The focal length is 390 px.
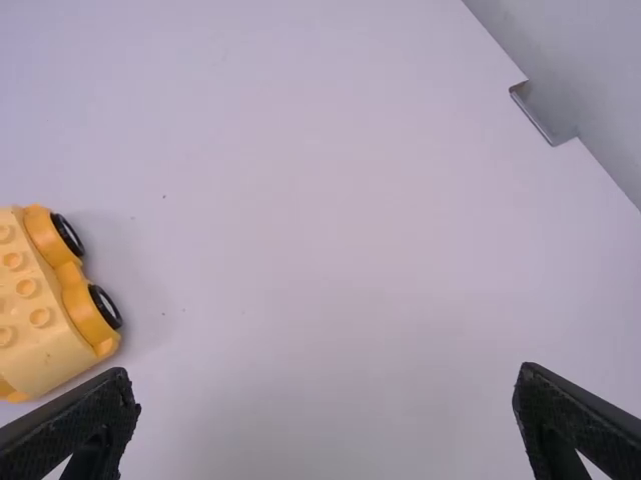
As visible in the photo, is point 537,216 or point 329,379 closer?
point 329,379

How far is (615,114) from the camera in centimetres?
32.0

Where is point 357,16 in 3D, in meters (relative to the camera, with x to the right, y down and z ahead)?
(0.031, -0.199, 0.340)

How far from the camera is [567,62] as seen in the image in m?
0.335

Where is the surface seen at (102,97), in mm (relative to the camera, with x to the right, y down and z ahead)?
(-152, -102, 269)

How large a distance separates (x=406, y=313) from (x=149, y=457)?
163 mm

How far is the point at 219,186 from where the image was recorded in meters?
0.259

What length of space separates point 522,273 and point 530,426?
0.208 m

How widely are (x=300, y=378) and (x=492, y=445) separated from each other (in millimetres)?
119

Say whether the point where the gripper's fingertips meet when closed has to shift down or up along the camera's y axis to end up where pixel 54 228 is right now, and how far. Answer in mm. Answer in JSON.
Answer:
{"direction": "up", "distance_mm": 43}

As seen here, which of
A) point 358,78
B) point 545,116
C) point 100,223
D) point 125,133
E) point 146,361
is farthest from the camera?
point 545,116

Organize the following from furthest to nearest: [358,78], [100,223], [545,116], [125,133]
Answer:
[545,116] > [358,78] > [125,133] > [100,223]

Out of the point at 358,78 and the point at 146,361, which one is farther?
the point at 358,78

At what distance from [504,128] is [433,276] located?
151mm

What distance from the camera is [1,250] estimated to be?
18.3 cm

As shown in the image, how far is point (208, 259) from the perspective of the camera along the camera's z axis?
0.240 metres

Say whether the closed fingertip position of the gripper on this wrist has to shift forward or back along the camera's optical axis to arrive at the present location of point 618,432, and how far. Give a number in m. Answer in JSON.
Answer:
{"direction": "back", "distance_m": 0.033}

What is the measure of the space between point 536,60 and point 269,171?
27.6 centimetres

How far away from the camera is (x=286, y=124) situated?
0.937 feet

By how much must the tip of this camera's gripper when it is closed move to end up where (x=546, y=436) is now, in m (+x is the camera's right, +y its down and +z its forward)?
(0.047, 0.006, -0.013)

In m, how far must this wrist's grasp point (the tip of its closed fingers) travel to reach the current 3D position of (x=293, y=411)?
0.136

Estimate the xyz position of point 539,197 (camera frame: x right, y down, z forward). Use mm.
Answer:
(167, -36, 300)

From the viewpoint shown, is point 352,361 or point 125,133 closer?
point 352,361

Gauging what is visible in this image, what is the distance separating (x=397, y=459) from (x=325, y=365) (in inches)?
2.53

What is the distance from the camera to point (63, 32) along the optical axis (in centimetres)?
28.3

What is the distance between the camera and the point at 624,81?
1.003 feet

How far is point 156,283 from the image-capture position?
0.754ft
